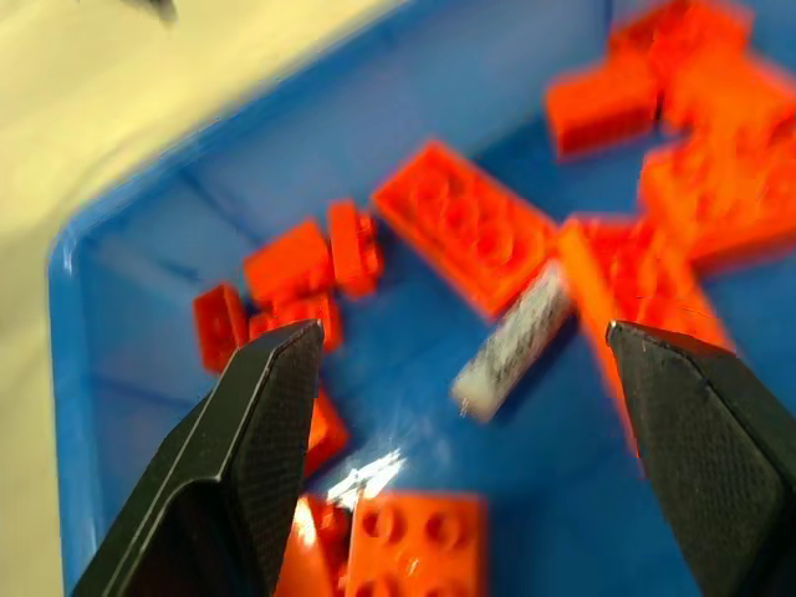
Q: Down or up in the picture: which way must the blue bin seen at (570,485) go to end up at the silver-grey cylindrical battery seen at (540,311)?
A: up
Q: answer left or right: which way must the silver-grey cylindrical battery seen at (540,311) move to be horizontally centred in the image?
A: left
